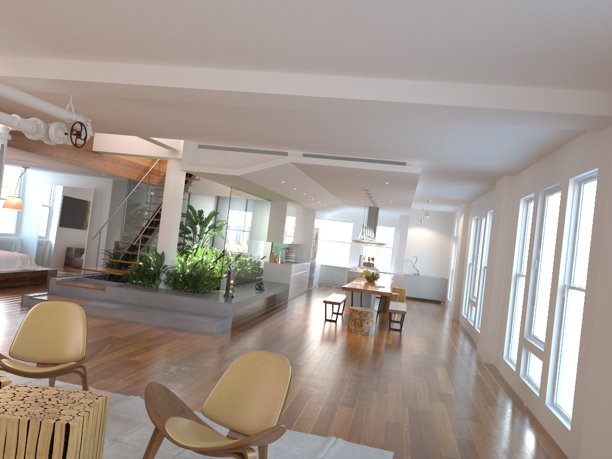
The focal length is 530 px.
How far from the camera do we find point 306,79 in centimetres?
422

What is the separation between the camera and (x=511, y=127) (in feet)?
15.7

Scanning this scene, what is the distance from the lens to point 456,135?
5409 millimetres

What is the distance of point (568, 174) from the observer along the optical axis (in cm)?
504

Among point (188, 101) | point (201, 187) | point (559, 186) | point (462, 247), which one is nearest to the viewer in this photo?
point (188, 101)

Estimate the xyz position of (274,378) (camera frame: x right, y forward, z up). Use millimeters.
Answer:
(-196, 3307, -930)

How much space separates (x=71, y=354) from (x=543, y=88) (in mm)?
4168

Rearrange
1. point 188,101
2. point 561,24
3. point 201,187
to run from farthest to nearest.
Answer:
point 201,187 > point 188,101 > point 561,24

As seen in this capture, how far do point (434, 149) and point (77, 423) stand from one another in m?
4.91

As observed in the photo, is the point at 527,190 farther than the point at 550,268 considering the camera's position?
Yes

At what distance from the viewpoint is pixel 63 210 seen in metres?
12.7

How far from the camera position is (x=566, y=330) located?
4830 mm

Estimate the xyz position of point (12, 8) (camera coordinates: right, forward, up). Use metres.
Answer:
(-1.94, 3.52, 1.47)

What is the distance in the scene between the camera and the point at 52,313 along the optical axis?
4377 millimetres

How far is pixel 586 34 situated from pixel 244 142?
198 inches

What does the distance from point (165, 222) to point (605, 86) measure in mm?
6945

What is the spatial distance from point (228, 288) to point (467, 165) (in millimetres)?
4240

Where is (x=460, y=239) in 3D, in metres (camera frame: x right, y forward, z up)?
(3.63, 12.44, -0.23)

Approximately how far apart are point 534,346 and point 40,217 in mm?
11520

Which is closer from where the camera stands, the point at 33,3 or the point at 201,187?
the point at 33,3

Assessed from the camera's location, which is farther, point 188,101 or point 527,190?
point 527,190

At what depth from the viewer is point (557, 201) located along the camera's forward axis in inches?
219

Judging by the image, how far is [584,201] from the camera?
485cm
